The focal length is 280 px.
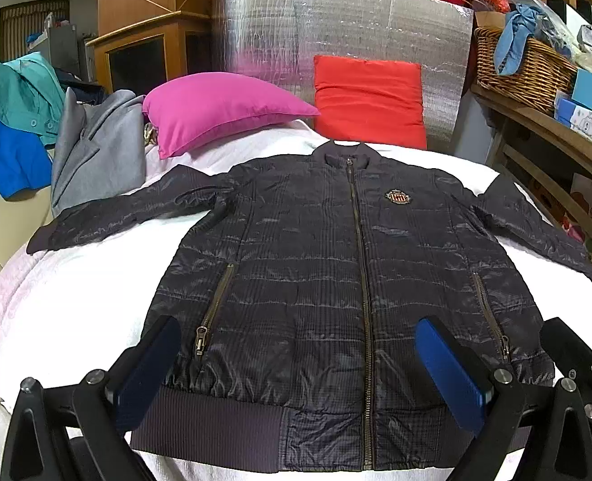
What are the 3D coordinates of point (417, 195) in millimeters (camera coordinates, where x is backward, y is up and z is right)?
(-492, 86, 234)

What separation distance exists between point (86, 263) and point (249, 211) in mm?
303

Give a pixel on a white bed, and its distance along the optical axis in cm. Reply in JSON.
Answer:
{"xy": [71, 298], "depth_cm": 31.1}

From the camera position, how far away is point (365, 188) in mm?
511

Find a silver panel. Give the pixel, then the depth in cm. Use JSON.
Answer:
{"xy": [342, 28], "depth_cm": 79.6}

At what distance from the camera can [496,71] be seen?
507 mm

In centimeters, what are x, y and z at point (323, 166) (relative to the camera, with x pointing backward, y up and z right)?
(-59.0, 16.2, 6.1)

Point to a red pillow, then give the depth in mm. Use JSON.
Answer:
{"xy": [369, 100], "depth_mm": 832}

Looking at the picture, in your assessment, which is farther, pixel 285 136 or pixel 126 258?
pixel 285 136

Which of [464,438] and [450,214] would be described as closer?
[464,438]

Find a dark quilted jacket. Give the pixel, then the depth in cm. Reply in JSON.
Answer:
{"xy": [319, 271], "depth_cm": 33.7}

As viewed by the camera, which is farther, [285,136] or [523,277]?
[285,136]

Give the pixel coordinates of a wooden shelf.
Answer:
(567, 136)

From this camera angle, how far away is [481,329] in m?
0.258

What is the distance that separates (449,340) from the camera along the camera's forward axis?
0.084 metres

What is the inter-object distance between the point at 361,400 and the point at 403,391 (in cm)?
4.2

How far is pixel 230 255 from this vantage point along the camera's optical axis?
1.214 ft

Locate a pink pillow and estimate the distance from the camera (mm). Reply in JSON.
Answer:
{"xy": [220, 109], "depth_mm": 535}

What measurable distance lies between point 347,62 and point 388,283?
890mm

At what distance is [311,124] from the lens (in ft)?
3.036

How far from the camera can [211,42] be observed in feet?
2.820

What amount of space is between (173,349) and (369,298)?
24.3 cm

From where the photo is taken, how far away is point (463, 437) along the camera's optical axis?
0.178 m
